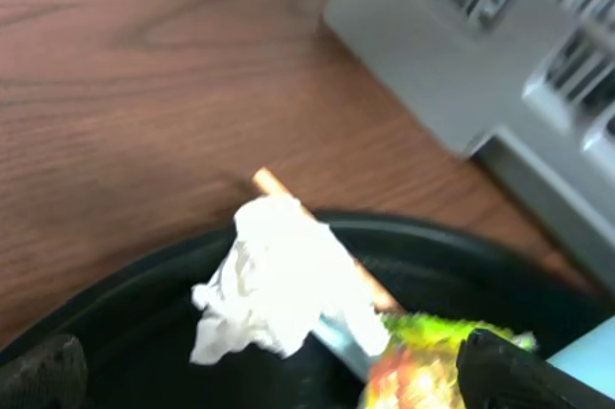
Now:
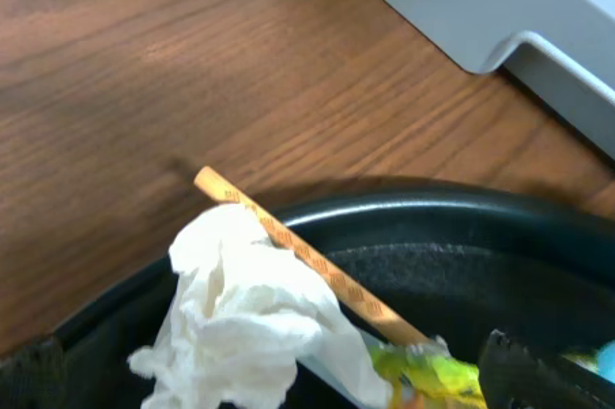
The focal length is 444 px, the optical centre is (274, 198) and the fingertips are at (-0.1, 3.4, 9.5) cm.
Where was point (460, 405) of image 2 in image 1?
[437, 353]
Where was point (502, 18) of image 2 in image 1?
[481, 116]
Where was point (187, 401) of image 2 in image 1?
[230, 329]
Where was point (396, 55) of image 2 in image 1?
[399, 133]
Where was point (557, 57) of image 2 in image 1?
[517, 148]
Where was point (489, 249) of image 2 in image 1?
[458, 277]
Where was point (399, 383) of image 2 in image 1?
[393, 337]
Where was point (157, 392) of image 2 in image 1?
[208, 318]
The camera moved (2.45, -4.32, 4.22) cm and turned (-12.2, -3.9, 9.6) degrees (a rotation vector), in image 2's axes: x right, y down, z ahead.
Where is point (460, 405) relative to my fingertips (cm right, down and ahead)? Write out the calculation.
Same point in image 1: (437, 353)
Lens distortion: small
Corrected for the turn = (437, 353) rotated by (12.2, 3.9, -9.6) degrees = (480, 225)
Shift in y = 225 − 405 = -180 px
Pixels from centre = 225 − 198 = 27 px
Depth = (focal length × move down − pixels from centre × move ahead) ÷ shift = (444 × (-4.32) − 27 × 4.22) ÷ (-180) = (-1918.08 − 113.94) ÷ (-180) = -2032.02 ÷ (-180) = 11.3 cm
Right of the camera = (x − centre x) × depth ÷ focal length = (460 − 274) × 11.3 ÷ 444 = 4.7 cm
Down from the camera = (y − centre y) × depth ÷ focal length = (405 − 198) × 11.3 ÷ 444 = 5.3 cm
Offset = (right, down, depth) − fingertips = (4.7, 5.3, 11.3) − (-0.1, 3.4, 9.5) = (4.8, 1.9, 1.8) cm
Between the fingers? no
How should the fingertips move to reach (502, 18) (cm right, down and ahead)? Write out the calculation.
Same point in image 1: (481, 116)
Lens distortion: small
Corrected for the turn = (481, 116) rotated by (12.2, 3.9, -9.6) degrees = (510, -33)
Shift in y = -33 − 18 = -51 px
Pixels from centre = -33 − 198 = -231 px
Depth = (focal length × move down − pixels from centre × move ahead) ÷ shift = (444 × (-4.32) − (-231) × 4.22) ÷ (-51) = (-1918.08 − (-974.82)) ÷ (-51) = -943.26 ÷ (-51) = 18.5 cm
Right of the camera = (x − centre x) × depth ÷ focal length = (502 − 274) × 18.5 ÷ 444 = 9.5 cm
Down from the camera = (y − centre y) × depth ÷ focal length = (18 − 198) × 18.5 ÷ 444 = -7.5 cm
Offset = (right, down, depth) − fingertips = (9.5, -7.5, 18.5) − (-0.1, 3.4, 9.5) = (9.6, -10.9, 9.0) cm
Between the fingers? no
